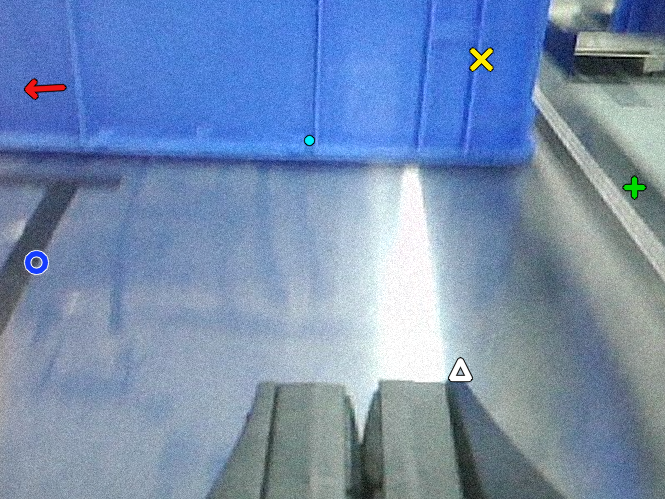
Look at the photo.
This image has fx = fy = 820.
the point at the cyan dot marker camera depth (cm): 50.0
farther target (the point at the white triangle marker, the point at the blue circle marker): point at the blue circle marker
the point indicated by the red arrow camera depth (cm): 47.8
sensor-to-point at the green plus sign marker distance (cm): 47.6
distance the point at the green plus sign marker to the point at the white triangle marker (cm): 20.9
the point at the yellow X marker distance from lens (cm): 47.1
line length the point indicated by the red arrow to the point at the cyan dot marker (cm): 16.4
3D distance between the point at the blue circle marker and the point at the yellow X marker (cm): 26.4
